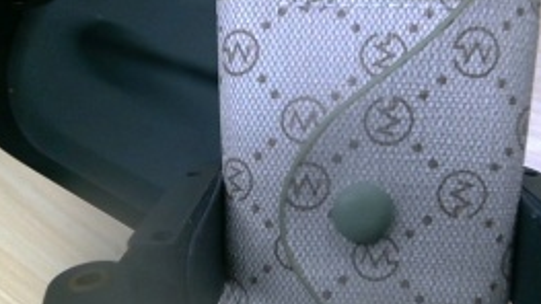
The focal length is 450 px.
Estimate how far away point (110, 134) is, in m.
0.28
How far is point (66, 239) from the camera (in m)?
0.28
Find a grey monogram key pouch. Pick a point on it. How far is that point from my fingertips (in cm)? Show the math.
Where the fingertips would meet: at (351, 190), depth: about 11.2 cm
Grey monogram key pouch: at (375, 185), depth: about 7.7 cm
Ahead = object depth - fingertip depth = 7.7 - 11.2 = -3.5 cm
Right of the fingertips: about 0.1 cm
Down from the fingertips: about -0.3 cm
Straight-line distance = sqrt(ahead^2 + right^2 + down^2) = sqrt((-3.5)^2 + 0.1^2 + (-0.3)^2) = 3.5 cm
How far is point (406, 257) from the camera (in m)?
0.08
